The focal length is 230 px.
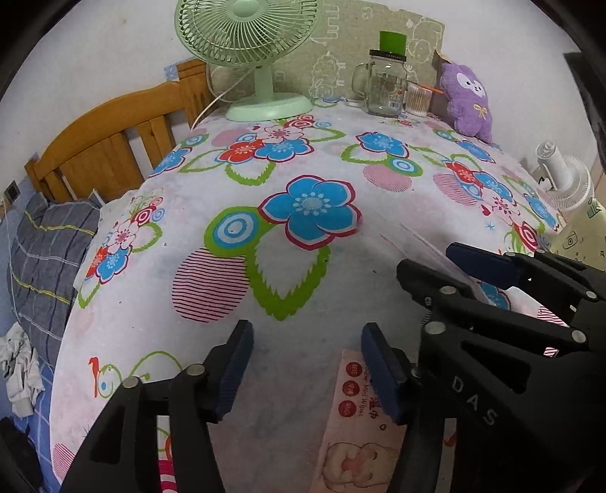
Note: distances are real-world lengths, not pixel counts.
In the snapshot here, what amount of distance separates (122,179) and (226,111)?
43.9 centimetres

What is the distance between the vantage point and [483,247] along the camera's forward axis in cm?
16.4

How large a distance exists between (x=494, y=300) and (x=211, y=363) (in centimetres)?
18.8

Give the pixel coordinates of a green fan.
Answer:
(250, 46)

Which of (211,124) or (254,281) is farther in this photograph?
(211,124)

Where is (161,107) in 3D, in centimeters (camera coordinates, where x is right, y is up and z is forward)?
(-35.5, 38.9, 39.3)

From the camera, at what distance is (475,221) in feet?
0.61

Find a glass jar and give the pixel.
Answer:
(384, 85)

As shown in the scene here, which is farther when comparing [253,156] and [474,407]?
[253,156]

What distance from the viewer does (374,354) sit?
0.10 metres

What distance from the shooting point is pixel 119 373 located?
0.335ft

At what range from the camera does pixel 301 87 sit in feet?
1.42

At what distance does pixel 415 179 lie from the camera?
222 millimetres

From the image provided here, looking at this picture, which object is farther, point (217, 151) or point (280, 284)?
point (217, 151)

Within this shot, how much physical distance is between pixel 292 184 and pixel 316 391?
0.582 ft

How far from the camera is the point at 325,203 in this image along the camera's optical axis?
0.19 metres

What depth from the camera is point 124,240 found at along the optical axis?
17.2 centimetres

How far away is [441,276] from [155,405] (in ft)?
0.45

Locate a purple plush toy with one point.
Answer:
[470,101]

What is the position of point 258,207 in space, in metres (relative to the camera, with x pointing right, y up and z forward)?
(-0.040, 0.049, 0.191)
